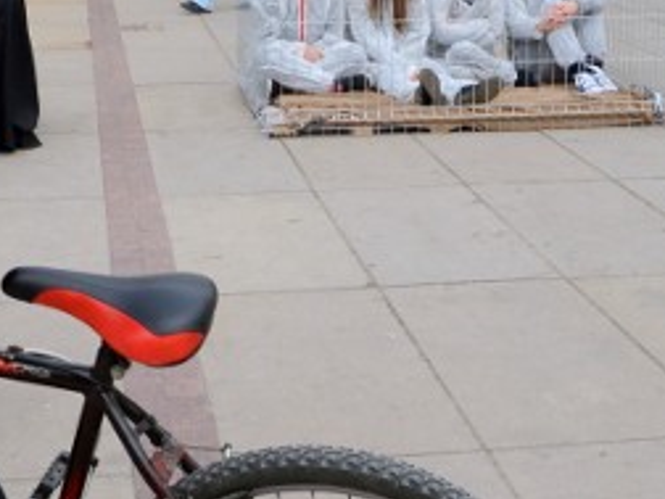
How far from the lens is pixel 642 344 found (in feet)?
15.9

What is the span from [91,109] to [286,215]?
97.6 inches

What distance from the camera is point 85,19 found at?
11627 millimetres

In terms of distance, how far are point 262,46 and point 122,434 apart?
578 centimetres

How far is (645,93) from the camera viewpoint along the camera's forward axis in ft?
27.0

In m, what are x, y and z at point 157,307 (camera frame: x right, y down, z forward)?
(-0.27, 0.09, 2.25)

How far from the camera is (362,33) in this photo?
7.96m

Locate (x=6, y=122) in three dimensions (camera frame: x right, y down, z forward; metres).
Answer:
(-1.60, -0.62, 7.16)

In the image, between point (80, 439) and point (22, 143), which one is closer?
point (80, 439)

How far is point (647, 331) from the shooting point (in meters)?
4.96

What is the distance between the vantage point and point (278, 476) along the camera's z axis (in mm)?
2268

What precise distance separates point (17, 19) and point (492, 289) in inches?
117

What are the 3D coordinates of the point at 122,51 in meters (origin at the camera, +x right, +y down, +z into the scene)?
(-1.46, -1.38, 10.18)

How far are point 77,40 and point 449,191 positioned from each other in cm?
480

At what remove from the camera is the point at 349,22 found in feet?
26.3

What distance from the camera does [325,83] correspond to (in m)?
7.95

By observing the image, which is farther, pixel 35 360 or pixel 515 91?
pixel 515 91

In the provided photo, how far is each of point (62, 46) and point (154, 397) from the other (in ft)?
21.2

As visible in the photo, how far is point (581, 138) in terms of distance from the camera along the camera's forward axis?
772 centimetres

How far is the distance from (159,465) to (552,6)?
6084 millimetres
